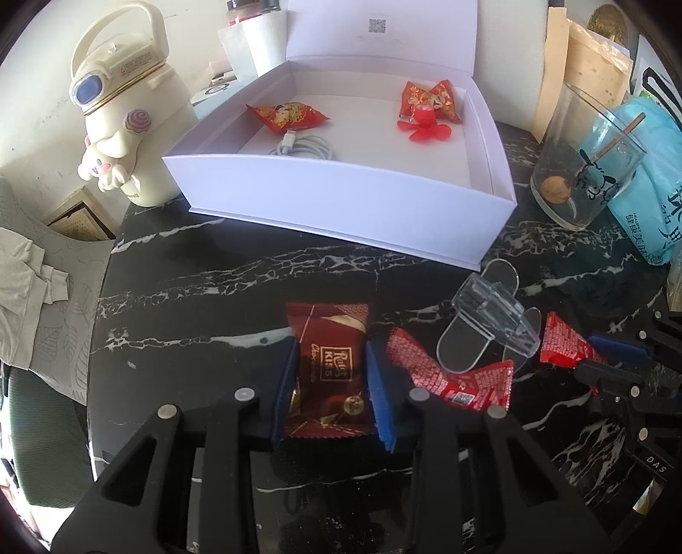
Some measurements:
Comparing the chocolate at (328, 367) and the black worktop at (179, 273), the smaller distance from the camera belongs to the chocolate.
Between the black worktop at (179, 273) and the chocolate at (328, 367), the distance is 5 in.
Between the spot at pixel (538, 260) and the spot at pixel (468, 310), the one that lies farther from the camera is the spot at pixel (538, 260).
The spot at pixel (345, 184) has a depth from the camera of 5 in.
As the crow flies, the spot at pixel (382, 133) to the spot at pixel (468, 310) is 7 in.
Relative to the camera, the spot at pixel (495, 209) sits at a depth of 4 in.
Of the spot at pixel (285, 330) and the spot at pixel (382, 133), the camera is closer to the spot at pixel (285, 330).
The camera is separated from the spot at pixel (533, 299) by 5 in.
